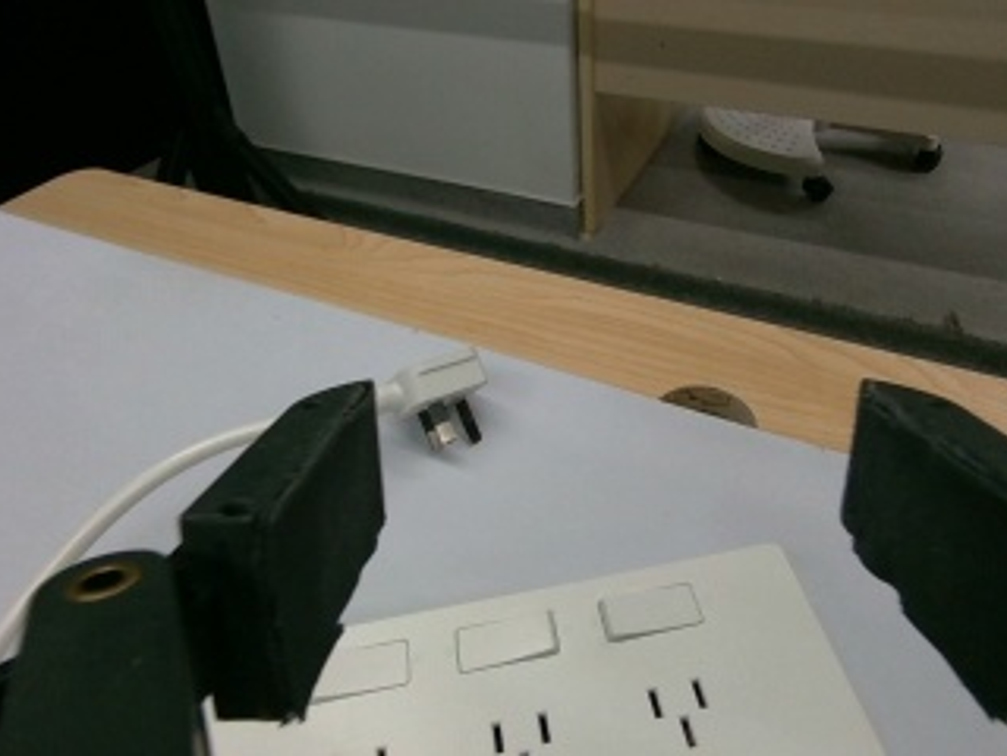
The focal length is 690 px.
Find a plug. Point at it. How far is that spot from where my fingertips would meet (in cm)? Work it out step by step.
Where the fingertips would meet: pixel (609, 430), depth ~ 11.2 cm
Plug: pixel (429, 389), depth ~ 27.1 cm
Ahead = object depth - fingertip depth = 27.1 - 11.2 = 15.9 cm
Right of the fingertips ~ -5.8 cm
Down from the fingertips ~ -0.5 cm
Total distance = sqrt(ahead**2 + right**2 + down**2) = sqrt(15.9**2 + (-5.8)**2 + (-0.5)**2) = 16.9 cm
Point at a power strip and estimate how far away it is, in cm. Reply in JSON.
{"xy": [665, 659], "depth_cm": 19.6}
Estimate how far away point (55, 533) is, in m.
0.268
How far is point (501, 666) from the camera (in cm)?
19.7
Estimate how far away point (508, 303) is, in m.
0.400
